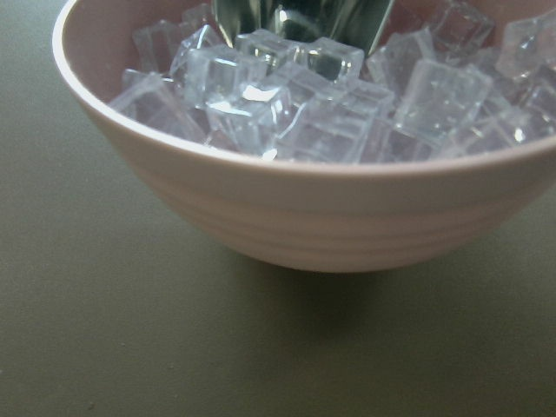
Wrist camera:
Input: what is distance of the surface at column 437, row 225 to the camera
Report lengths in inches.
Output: 4.2 inches
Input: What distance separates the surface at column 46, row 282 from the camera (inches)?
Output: 8.0 inches
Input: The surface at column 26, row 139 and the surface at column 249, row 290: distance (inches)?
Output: 6.5 inches
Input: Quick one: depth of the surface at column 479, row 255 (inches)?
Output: 8.2 inches
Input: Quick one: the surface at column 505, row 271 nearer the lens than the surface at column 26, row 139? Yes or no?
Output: yes
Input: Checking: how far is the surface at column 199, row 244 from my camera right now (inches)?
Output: 8.4 inches
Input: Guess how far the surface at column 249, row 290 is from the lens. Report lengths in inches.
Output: 7.9 inches
